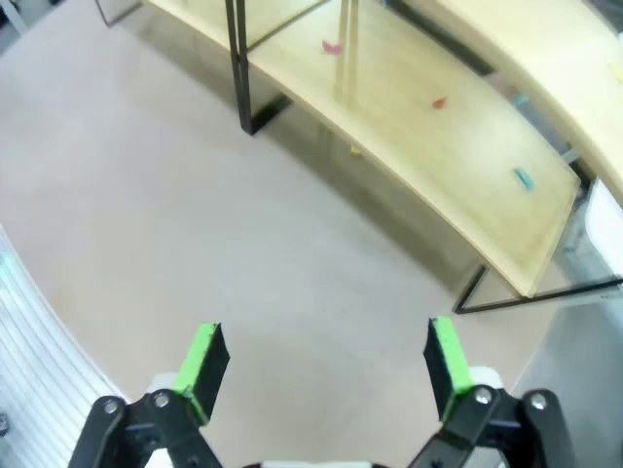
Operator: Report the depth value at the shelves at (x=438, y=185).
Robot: 32.8 cm
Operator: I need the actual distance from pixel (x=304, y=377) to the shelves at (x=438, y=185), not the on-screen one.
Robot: 28.6 cm
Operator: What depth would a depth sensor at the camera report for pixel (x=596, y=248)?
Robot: 56.5 cm
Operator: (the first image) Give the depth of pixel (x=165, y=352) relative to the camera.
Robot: 41.7 cm
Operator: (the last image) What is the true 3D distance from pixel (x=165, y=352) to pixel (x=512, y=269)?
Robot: 42.5 cm
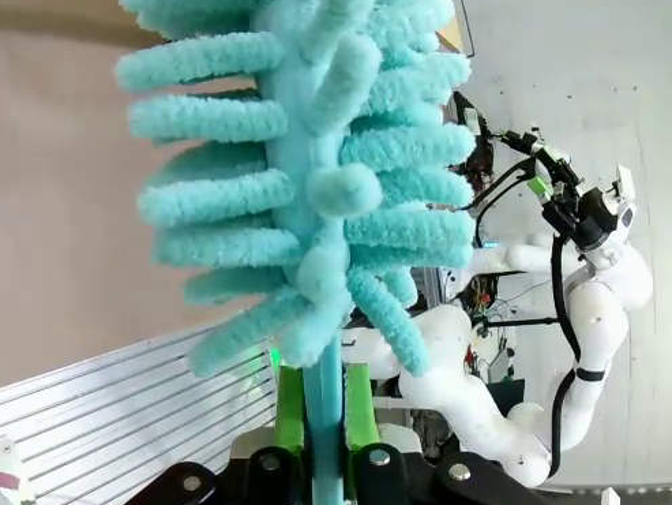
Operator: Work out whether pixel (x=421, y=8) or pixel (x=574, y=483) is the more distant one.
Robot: Pixel (x=574, y=483)
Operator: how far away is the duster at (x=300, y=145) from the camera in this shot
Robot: 9.6 cm
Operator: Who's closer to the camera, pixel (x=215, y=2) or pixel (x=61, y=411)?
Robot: Pixel (x=215, y=2)
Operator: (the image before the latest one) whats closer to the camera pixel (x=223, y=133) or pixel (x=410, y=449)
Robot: Pixel (x=410, y=449)
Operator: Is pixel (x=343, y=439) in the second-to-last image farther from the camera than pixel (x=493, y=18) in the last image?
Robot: No
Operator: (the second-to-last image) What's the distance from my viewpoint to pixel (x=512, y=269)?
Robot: 31.9 cm
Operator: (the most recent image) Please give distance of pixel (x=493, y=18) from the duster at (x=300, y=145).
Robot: 380.6 cm
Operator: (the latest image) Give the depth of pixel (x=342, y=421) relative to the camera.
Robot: 12.4 cm
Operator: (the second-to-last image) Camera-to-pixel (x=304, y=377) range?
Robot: 43.0 cm
